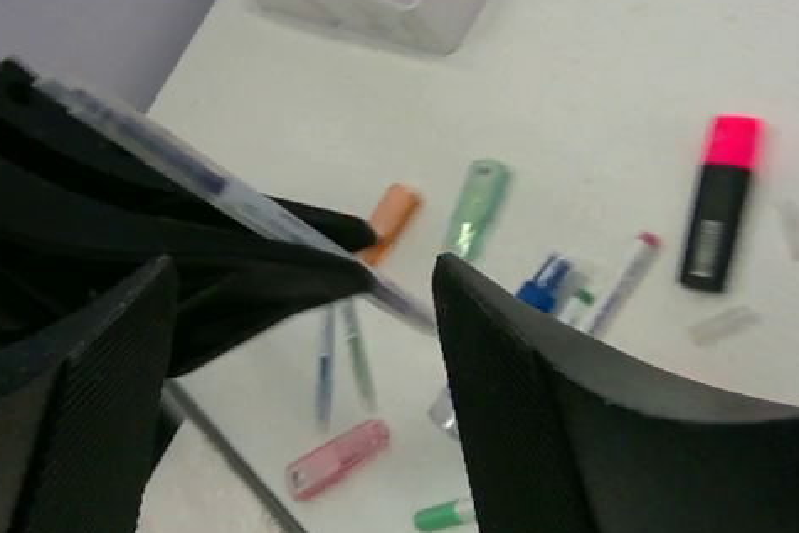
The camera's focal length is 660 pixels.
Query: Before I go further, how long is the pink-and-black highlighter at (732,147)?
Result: 10.6cm.
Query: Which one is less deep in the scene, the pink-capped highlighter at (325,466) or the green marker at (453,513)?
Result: The green marker.
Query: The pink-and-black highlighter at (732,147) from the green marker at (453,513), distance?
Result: 27.2cm.
